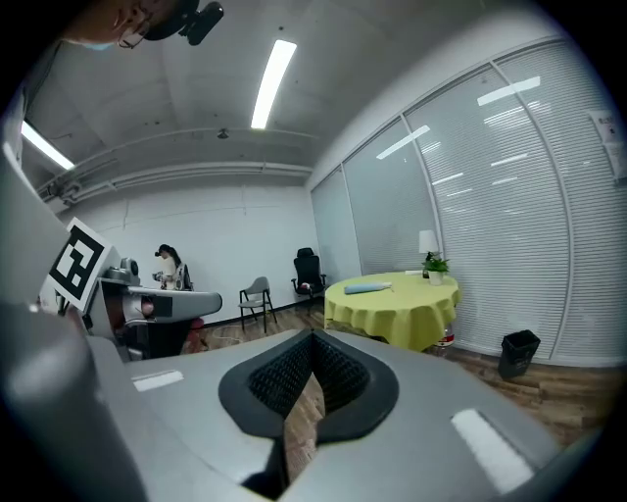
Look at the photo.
Operator: Ranking the spot at pixel <361, 302> and the spot at pixel <309, 291> by distance from the camera, which comes out farther?
[1] the spot at pixel <361, 302>
[2] the spot at pixel <309, 291>
Robot: [2]
Operator: I'm trying to figure out if the spot at pixel <205, 227> or the spot at pixel <390, 125> is closer to the camera. Which?
[1] the spot at pixel <390, 125>
[2] the spot at pixel <205, 227>
Robot: [1]
Operator: What's nearer the camera in this picture, the spot at pixel <220, 184> or the spot at pixel <403, 179>?
[1] the spot at pixel <220, 184>
[2] the spot at pixel <403, 179>
Robot: [2]
